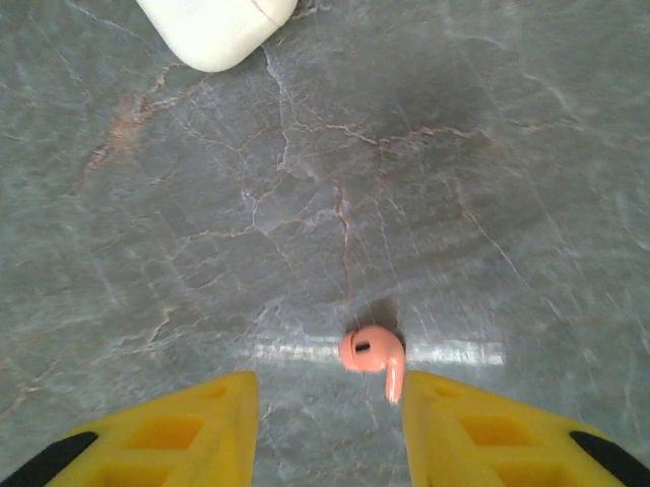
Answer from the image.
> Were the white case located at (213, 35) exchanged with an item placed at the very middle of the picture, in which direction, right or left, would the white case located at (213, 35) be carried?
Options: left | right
right
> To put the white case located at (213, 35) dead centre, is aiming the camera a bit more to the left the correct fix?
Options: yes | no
yes
